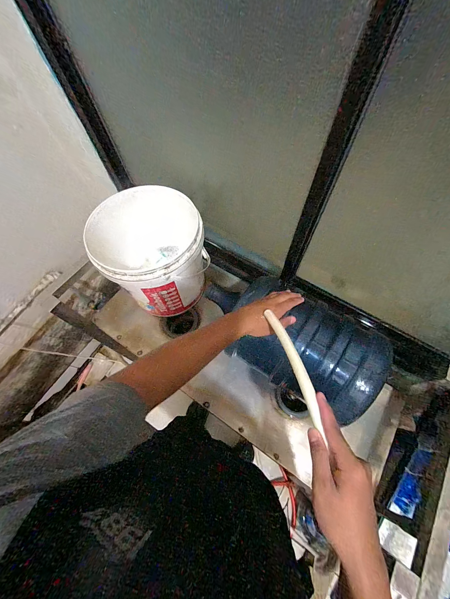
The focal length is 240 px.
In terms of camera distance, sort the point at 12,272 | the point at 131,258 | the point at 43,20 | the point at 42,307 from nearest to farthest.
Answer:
the point at 43,20 → the point at 131,258 → the point at 12,272 → the point at 42,307

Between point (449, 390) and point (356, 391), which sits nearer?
point (356, 391)

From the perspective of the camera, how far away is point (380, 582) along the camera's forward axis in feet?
0.824

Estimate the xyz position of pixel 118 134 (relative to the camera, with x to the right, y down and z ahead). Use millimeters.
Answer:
(-334, -516, 749)

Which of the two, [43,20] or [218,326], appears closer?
[218,326]

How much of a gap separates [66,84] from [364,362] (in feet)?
3.296

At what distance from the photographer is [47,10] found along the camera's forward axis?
0.516 metres

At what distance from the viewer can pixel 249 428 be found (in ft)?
2.269

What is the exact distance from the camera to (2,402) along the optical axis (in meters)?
1.073

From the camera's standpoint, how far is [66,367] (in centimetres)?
133.9

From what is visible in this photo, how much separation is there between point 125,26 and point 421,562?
1.286 m

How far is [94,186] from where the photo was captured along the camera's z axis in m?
1.132

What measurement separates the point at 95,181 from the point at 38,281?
513 mm

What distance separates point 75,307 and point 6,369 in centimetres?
37.4

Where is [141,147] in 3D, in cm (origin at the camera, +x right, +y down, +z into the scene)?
(-28.1, -50.8, 80.0)

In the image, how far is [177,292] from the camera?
0.716m

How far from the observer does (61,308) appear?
44.22 inches

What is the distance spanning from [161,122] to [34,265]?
0.766 m

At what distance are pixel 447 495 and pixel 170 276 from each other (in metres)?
0.723

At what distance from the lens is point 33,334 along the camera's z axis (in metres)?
1.105

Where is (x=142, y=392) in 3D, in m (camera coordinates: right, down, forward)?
(-0.133, 0.151, 0.383)

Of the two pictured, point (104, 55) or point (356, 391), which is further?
point (104, 55)

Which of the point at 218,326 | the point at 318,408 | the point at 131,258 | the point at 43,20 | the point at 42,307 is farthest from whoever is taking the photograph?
the point at 42,307
